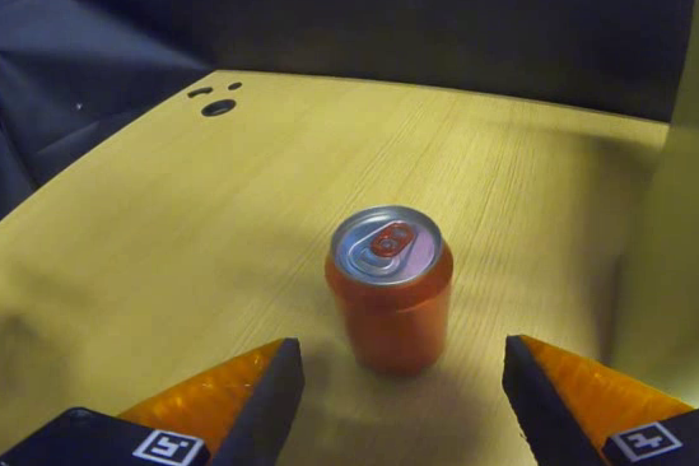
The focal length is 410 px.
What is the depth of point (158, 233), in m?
0.353
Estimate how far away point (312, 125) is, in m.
0.506
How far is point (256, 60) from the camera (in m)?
0.628
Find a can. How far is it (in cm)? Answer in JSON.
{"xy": [387, 269], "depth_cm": 17.0}
